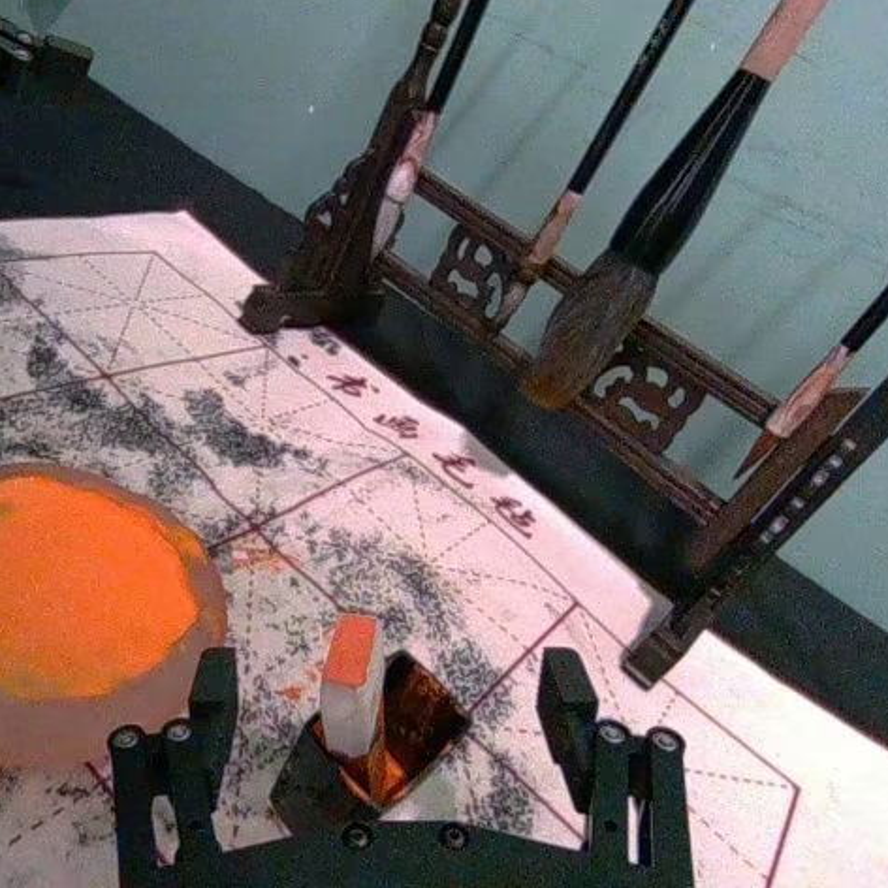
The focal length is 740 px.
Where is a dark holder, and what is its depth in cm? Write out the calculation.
Location: (318, 794)
Edges: (281, 816), (446, 688)
Span in the image = √((446 − 281)² + (816 − 688)²) = 209 px
Physical span ≈ 5.3 cm
Distance from the camera = focal length × physical span ÷ span in the image = 740 × 5.3 ÷ 209 = 18.8 cm
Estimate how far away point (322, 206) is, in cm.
37.7
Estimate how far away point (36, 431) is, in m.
0.276
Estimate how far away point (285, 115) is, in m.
0.551
